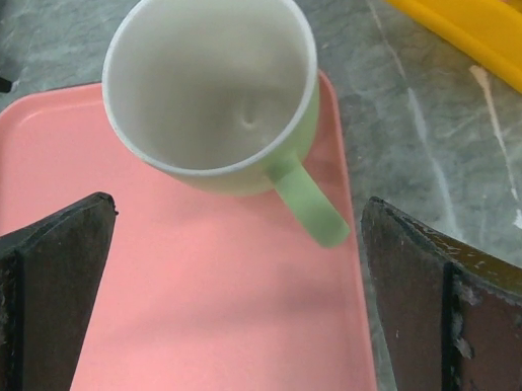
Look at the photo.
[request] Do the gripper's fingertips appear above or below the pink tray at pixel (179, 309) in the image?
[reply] above
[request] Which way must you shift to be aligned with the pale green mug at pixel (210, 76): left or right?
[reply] left
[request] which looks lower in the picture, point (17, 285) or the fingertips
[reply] point (17, 285)
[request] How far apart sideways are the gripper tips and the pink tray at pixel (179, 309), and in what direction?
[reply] left: 3.4 centimeters
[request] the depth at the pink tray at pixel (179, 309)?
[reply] approximately 23.9 centimeters
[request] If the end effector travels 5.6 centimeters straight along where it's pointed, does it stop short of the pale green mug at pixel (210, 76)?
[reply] yes
